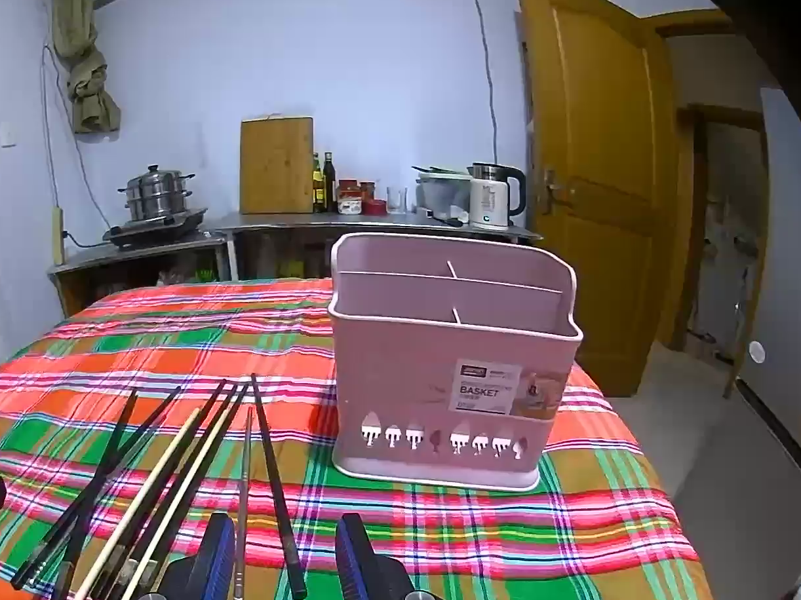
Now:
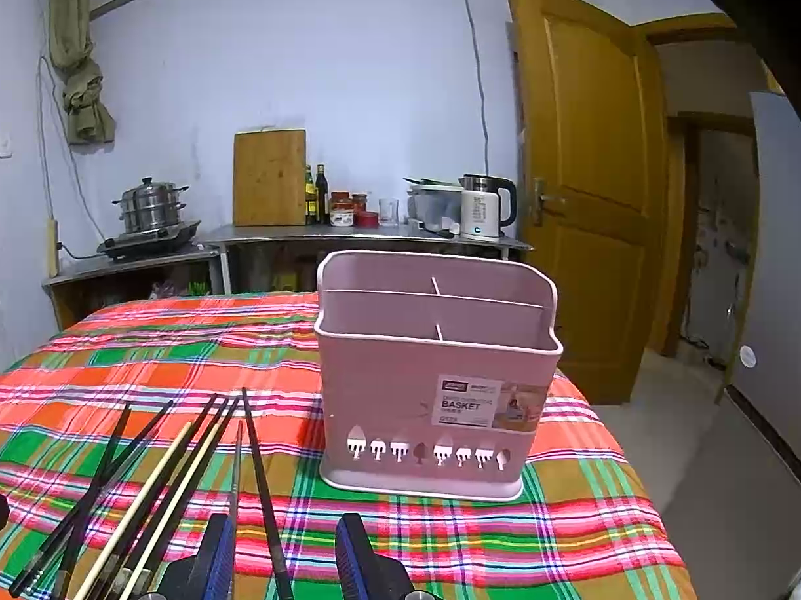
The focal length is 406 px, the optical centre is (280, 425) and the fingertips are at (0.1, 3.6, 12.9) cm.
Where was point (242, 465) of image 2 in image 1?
[252, 452]
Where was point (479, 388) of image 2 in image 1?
[498, 373]
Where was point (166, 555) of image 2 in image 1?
[174, 545]
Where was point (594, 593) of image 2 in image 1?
[613, 587]
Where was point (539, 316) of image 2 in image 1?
[557, 302]
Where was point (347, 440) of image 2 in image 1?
[360, 427]
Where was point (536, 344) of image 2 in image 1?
[555, 330]
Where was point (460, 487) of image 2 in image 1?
[477, 476]
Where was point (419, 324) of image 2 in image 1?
[436, 307]
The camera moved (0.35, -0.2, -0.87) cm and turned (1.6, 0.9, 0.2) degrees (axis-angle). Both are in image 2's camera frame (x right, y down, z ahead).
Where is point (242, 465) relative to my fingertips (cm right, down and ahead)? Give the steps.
In image 1: (252, 452)
Lens distortion: small
Without the rotation = (252, 452) rotated by (-1.6, -0.9, -0.2) degrees = (246, 464)
Parallax in x = 246 − 242 = 4 px, too small to triangulate
Depth by eye ≈ 29.8 cm
Right of the camera = (x − centre x) × depth / focal length = (242 − 280) × 29.8 / 406 = -2.8 cm
Down from the camera = (y − centre y) × depth / focal length = (465 − 425) × 29.8 / 406 = 2.9 cm
From the fingertips = (right, down, depth) − fingertips = (-2.8, 2.9, 29.8) − (0.1, 3.6, 12.9) = (-2.9, -0.7, 16.9) cm
Between the fingers? no
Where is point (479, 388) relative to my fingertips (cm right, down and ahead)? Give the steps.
In image 1: (498, 373)
Lens distortion: too large to triangulate
Depth by eye ≈ 20.4 cm
Right of the camera ≈ 11.0 cm
Down from the camera ≈ -2.0 cm
From the fingertips = (right, down, depth) − fingertips = (11.0, -2.0, 20.4) − (0.1, 3.6, 12.9) = (10.9, -5.6, 7.5) cm
Between the fingers? no
